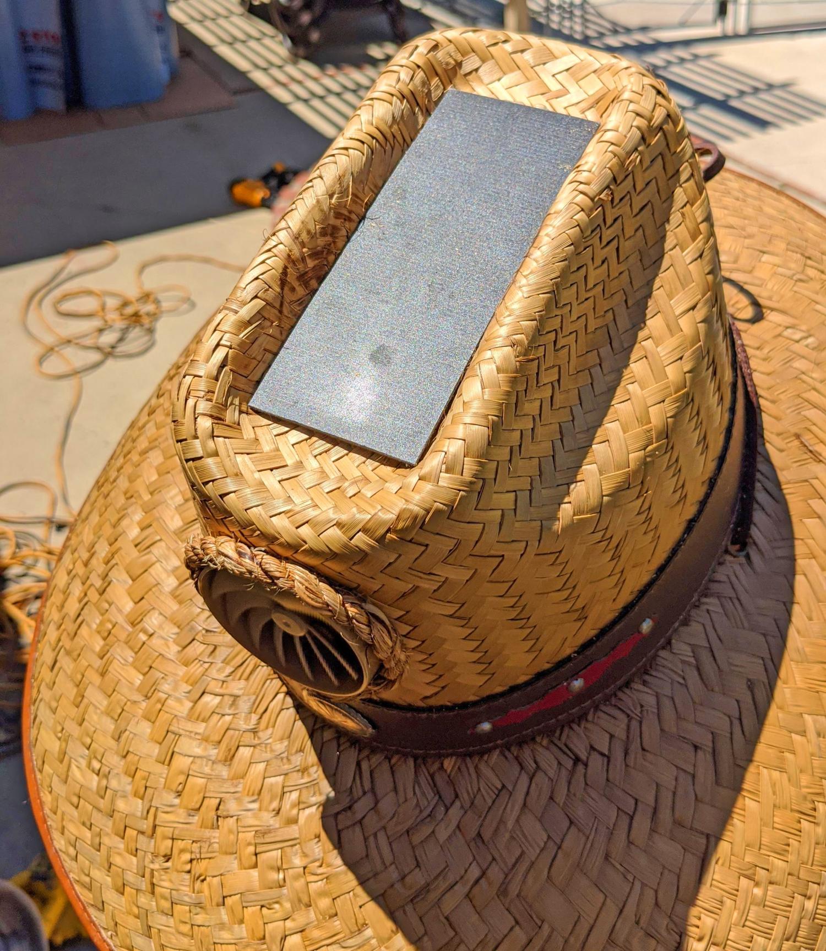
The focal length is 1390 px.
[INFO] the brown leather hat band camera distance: 16.7 in
